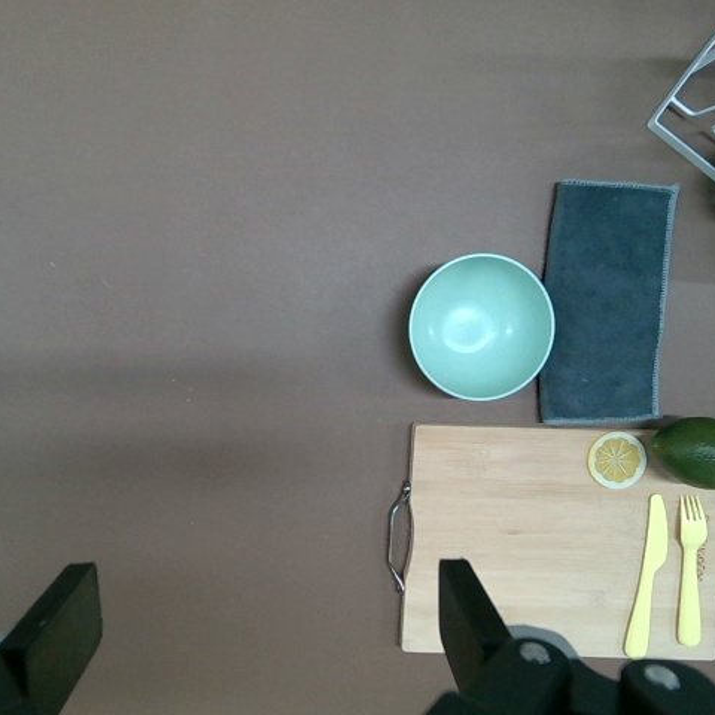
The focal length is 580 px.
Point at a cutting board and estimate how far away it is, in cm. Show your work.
Position in the image: (508, 499)
Endpoints: (564, 636), (569, 429)
Size in pixels = sqrt((569 - 564)^2 + (636 - 429)^2) = 207 px
Actual size: about 21.4 cm
Distance from the camera = focal length * actual size / size in pixels = 580 * 21.4 / 207 = 60.0 cm
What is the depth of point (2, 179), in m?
0.55
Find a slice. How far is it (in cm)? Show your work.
Position in the image: (618, 455)
Endpoints: (587, 460), (645, 460)
Size in pixels = 645 - 587 = 58 px
Actual size: about 5.8 cm
Distance from the camera = focal length * actual size / size in pixels = 580 * 5.8 / 58 = 58.0 cm
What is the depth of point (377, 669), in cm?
59.7
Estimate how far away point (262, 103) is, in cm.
55.1
